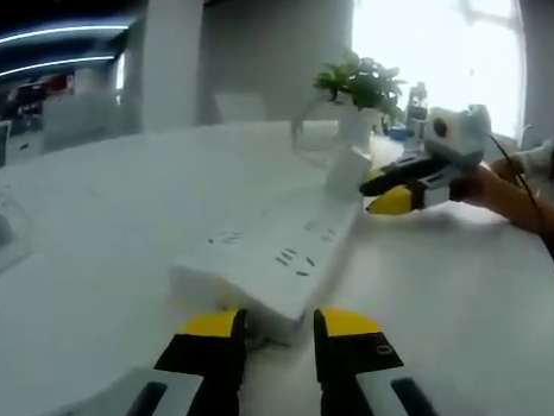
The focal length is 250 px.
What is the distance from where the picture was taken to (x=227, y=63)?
2.862 m

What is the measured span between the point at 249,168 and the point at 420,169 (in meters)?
0.282

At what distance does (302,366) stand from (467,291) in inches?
6.01

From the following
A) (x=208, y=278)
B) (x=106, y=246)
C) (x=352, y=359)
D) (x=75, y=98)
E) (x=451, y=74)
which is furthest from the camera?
(x=451, y=74)

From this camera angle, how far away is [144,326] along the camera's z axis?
0.397 ft

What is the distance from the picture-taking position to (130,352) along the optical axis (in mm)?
102

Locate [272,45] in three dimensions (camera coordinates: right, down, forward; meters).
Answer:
(-0.040, -1.817, 2.394)

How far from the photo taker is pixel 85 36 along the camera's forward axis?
238.2 centimetres

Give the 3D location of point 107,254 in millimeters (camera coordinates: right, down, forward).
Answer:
(-142, 42, 174)

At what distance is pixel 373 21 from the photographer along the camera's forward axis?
1.677 m

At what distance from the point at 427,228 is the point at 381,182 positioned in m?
0.081

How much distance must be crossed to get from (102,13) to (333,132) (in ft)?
12.942

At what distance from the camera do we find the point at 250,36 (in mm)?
2521

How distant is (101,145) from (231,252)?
0.722 metres

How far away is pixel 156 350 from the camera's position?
4.25 inches

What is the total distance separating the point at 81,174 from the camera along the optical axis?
1.168 ft

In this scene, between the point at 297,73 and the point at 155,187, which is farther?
the point at 297,73

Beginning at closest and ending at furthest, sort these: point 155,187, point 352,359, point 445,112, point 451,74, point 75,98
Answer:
point 352,359 < point 445,112 < point 155,187 < point 75,98 < point 451,74

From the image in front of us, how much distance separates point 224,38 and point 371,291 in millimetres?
3581

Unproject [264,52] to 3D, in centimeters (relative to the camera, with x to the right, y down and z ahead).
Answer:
(-13.8, -178.0, 248.8)

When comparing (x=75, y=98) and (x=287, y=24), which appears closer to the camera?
(x=75, y=98)

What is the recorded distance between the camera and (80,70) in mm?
2787

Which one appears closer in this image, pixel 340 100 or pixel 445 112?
pixel 445 112
